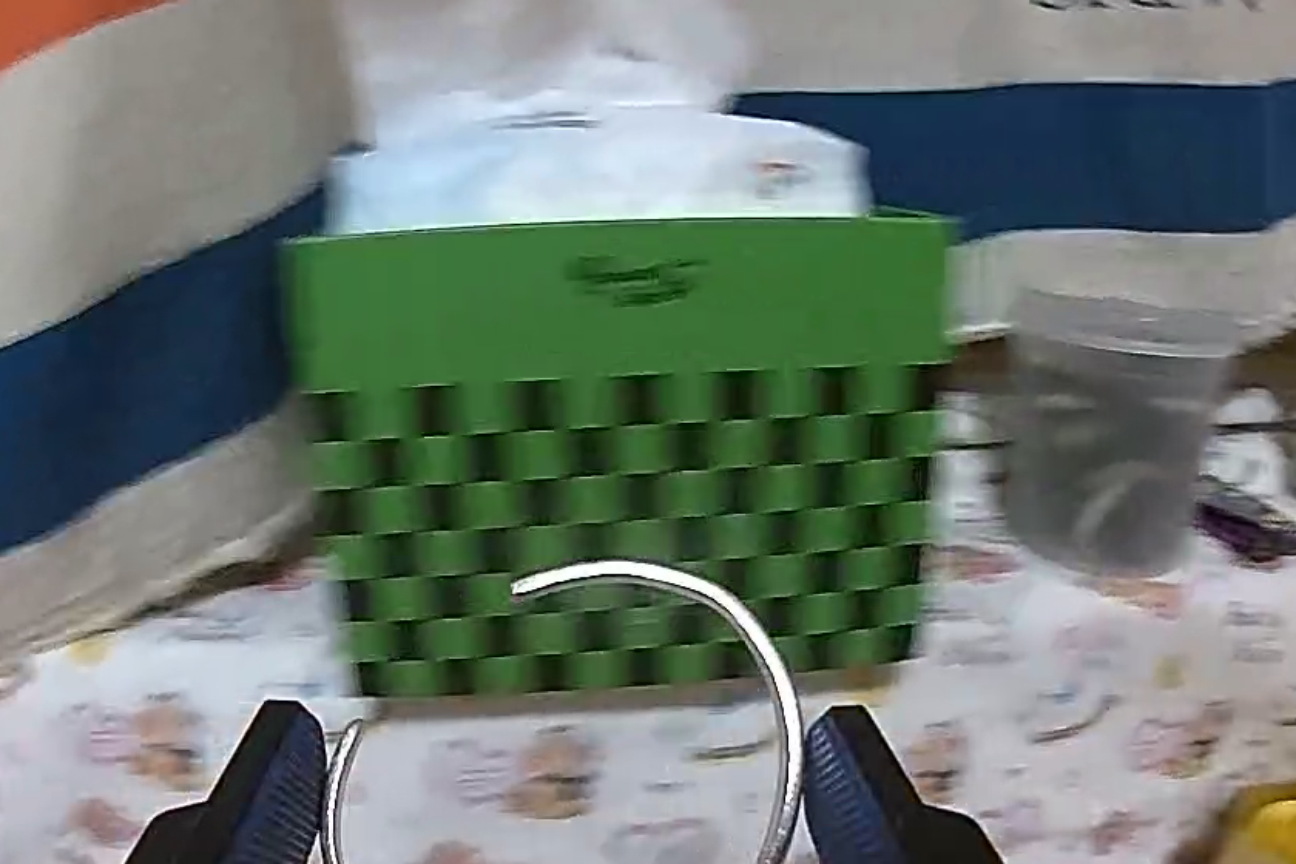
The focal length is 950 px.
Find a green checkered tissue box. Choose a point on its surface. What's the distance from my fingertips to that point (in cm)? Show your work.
Where the fingertips would meet: pixel (552, 722), depth ≈ 13.1 cm
Green checkered tissue box: pixel (710, 395), depth ≈ 24.0 cm
Ahead = object depth - fingertip depth = 24.0 - 13.1 = 10.9 cm
Right of the fingertips ≈ 4.0 cm
Down from the fingertips ≈ -5.5 cm
Distance = sqrt(ahead^2 + right^2 + down^2) = sqrt(10.9^2 + 4.0^2 + (-5.5)^2) = 12.8 cm
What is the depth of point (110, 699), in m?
0.289
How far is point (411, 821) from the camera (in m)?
0.298
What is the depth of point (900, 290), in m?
0.232
